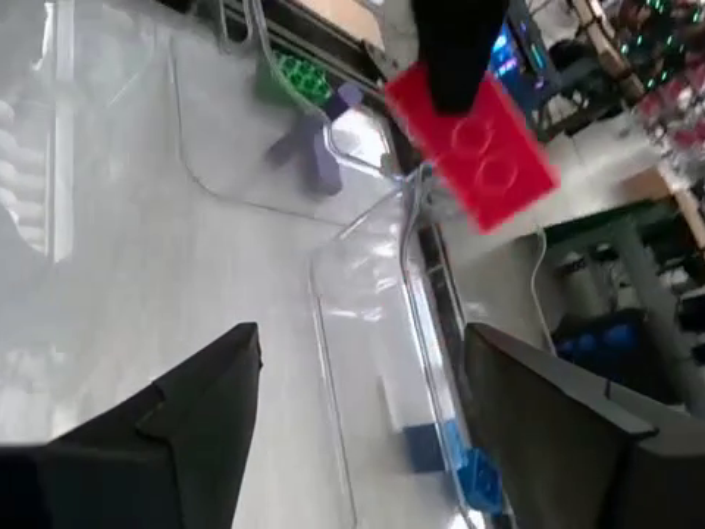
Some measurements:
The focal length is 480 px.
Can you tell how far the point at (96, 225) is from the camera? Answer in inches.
about 9.5 in
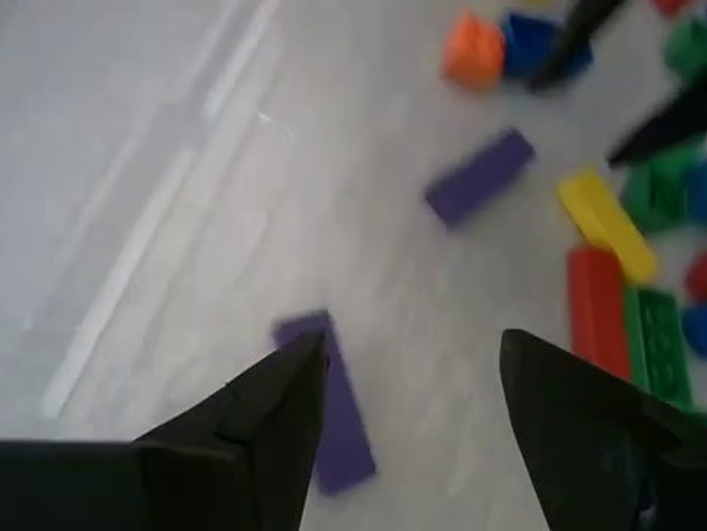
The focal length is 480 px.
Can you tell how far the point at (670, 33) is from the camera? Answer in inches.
about 15.8 in
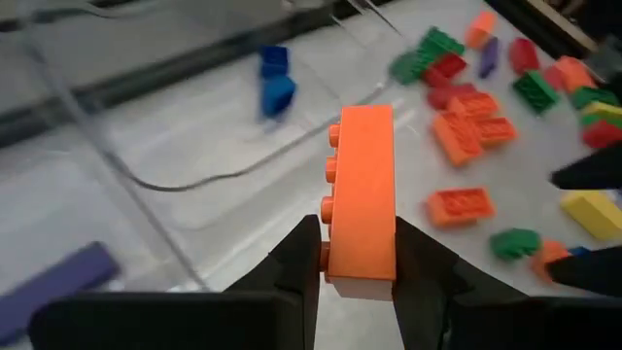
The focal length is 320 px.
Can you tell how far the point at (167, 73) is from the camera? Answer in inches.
about 12.4 in
